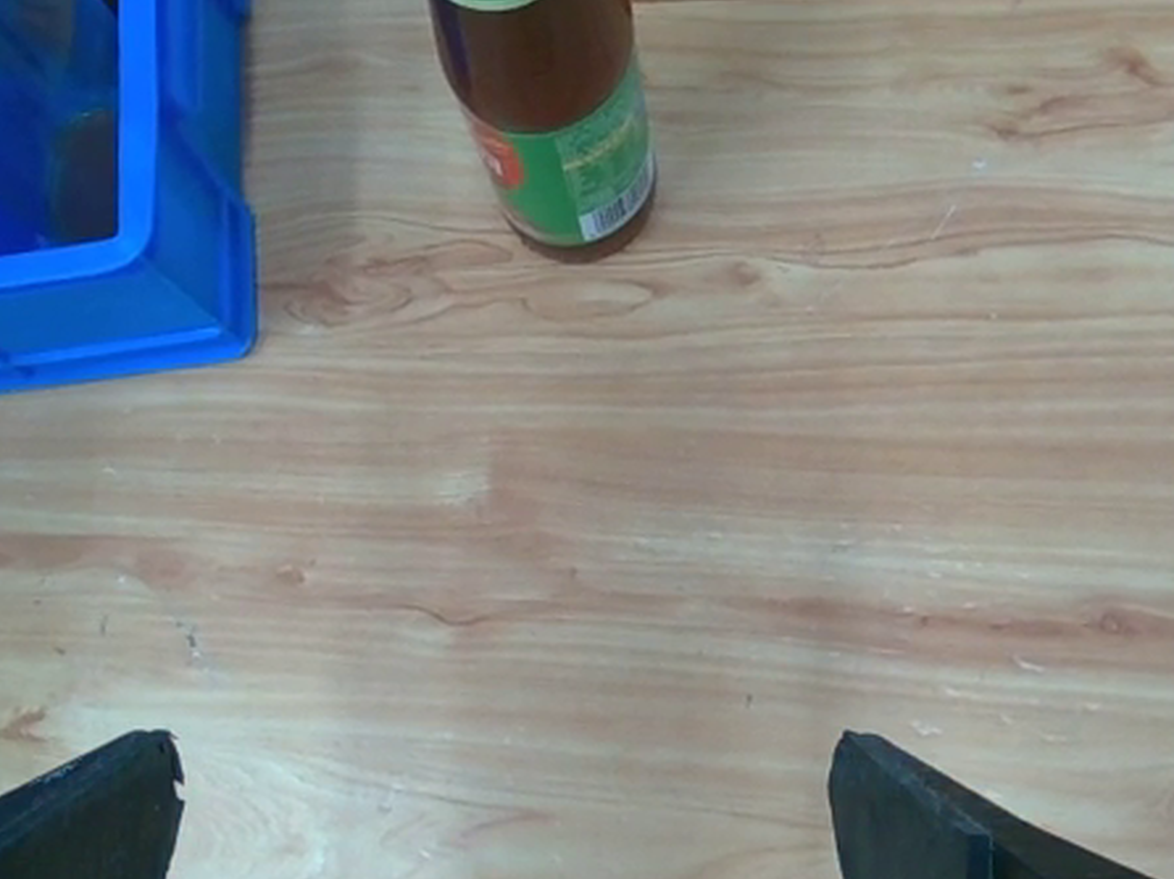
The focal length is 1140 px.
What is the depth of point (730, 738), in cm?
35.3
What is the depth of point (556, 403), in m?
0.380
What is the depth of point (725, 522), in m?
0.364
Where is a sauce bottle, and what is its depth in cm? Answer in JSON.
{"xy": [535, 38], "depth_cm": 27.6}
